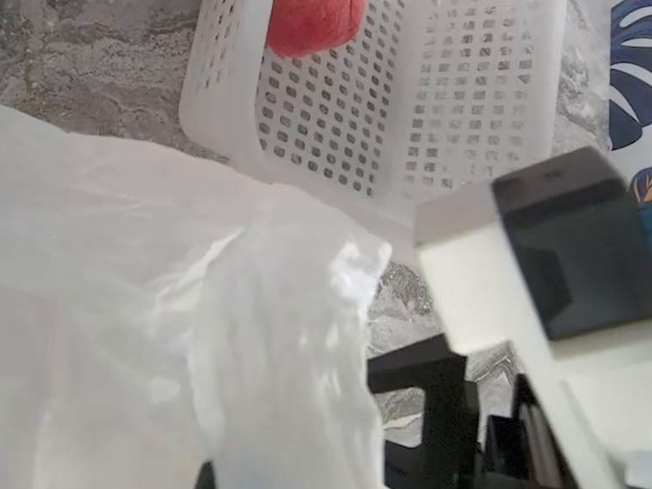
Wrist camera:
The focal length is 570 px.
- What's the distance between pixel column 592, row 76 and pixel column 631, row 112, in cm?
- 12.9cm
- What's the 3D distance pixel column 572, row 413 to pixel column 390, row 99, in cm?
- 32.9cm
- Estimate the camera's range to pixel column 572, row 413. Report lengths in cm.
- 14.8cm
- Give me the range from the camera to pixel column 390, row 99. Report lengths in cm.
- 44.4cm
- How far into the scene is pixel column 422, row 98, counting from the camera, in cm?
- 44.7cm
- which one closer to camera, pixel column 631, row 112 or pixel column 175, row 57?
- Pixel column 175, row 57
